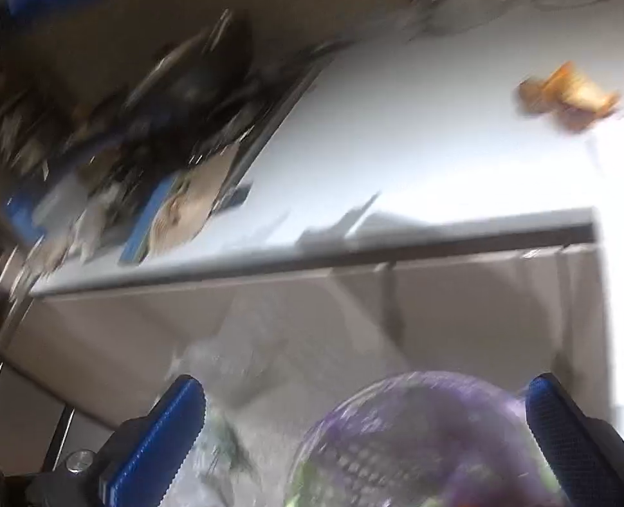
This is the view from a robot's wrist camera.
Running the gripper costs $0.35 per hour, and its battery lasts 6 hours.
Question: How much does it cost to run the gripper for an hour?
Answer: It costs $0.35 per hour.

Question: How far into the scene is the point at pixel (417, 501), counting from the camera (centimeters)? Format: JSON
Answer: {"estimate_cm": 48.2}

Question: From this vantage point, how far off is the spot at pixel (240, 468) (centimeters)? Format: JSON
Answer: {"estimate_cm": 125.0}

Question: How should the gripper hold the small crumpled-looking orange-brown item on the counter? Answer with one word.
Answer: Gently

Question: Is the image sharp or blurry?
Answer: Blurry, with motion blur

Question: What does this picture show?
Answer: A gripper with two dark, blue-edged fingers is in front of a white counter with clutter on the left and a small orange-brown item on the right, with a round purple container below.

